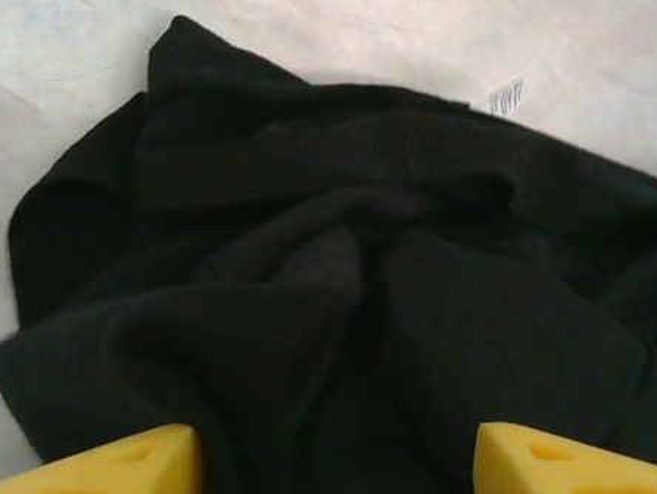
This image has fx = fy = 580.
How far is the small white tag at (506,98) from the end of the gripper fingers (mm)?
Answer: It measures 278 millimeters.
